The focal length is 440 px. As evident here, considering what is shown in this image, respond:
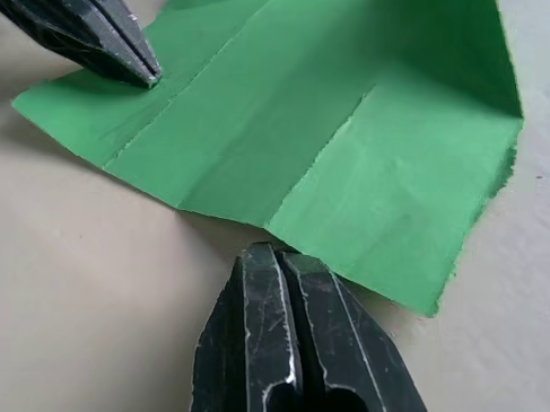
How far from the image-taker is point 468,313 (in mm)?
95

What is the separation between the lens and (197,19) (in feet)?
0.569

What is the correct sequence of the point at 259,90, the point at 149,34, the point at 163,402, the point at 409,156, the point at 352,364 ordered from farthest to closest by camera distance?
the point at 149,34 → the point at 259,90 → the point at 409,156 → the point at 163,402 → the point at 352,364

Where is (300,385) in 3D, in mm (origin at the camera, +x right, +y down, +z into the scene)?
(4, 25, 61)

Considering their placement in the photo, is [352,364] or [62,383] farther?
[62,383]

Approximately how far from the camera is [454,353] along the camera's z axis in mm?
91

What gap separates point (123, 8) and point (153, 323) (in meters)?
0.107

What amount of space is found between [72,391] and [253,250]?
5.4 centimetres

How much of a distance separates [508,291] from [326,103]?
69 mm

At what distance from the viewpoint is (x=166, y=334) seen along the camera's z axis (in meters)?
0.102

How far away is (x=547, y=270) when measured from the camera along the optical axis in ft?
0.324

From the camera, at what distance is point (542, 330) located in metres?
0.093

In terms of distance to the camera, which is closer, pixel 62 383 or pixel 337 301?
pixel 337 301

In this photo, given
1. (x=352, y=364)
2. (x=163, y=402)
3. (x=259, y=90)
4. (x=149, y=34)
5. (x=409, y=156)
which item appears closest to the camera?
(x=352, y=364)

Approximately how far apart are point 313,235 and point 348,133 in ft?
0.108

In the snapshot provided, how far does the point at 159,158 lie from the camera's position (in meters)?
0.133

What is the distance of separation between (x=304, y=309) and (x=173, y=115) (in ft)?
0.309

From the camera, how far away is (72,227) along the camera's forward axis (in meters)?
0.123

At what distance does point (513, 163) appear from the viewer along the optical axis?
11.3 centimetres

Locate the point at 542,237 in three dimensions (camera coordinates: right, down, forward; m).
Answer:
(0.060, 0.007, 0.103)

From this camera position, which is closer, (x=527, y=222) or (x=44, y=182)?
(x=527, y=222)

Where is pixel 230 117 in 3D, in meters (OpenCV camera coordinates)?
(-0.014, -0.028, 0.139)

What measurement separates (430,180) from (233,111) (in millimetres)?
64
